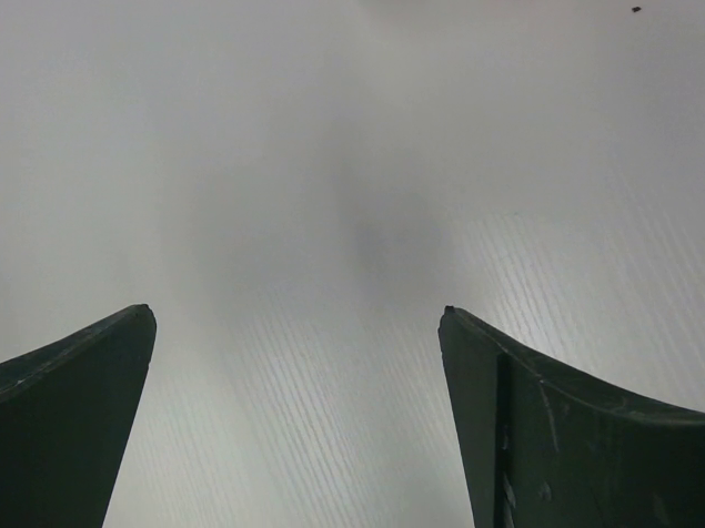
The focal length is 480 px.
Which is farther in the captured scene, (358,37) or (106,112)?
(106,112)

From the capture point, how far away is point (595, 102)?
0.25 meters

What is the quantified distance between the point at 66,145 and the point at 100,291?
10.3 cm

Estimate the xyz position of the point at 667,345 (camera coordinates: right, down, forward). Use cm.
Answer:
(15.2, 4.0, 24.4)

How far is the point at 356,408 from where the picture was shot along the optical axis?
0.882 feet

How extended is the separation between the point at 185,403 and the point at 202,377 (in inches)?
0.79

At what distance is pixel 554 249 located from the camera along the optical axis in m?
0.25

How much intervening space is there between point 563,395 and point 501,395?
0.065 ft

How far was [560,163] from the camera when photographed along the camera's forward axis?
0.828 ft

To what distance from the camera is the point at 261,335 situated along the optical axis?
0.915 ft

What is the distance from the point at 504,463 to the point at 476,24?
0.774ft

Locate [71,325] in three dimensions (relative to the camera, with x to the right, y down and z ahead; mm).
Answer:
(-188, 41, 302)

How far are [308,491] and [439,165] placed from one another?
0.20 meters

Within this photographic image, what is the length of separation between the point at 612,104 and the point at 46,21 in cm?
35.9

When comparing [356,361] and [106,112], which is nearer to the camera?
[356,361]

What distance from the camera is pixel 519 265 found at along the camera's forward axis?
25.5cm

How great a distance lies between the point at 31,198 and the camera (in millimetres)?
309

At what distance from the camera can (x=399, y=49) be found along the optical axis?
26.7 centimetres

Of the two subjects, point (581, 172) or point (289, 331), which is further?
point (289, 331)

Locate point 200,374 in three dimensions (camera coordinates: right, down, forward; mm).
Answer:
(-94, 68, 286)

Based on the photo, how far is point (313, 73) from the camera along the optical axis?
0.28m
